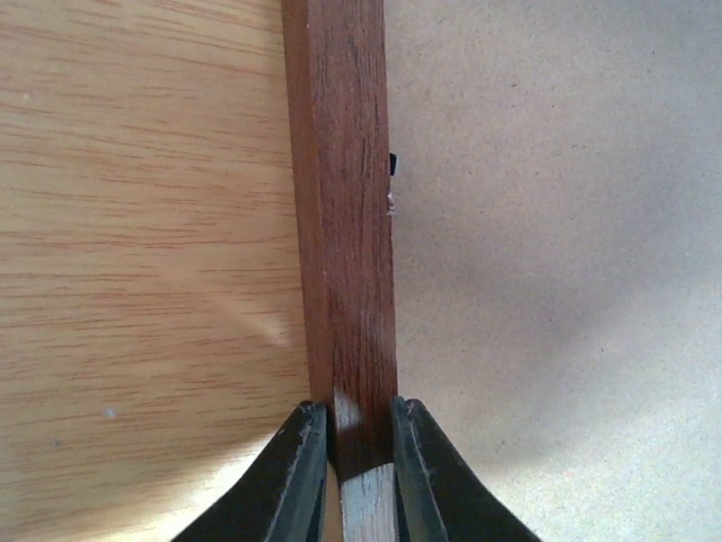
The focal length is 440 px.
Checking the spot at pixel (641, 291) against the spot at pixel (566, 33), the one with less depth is the spot at pixel (566, 33).
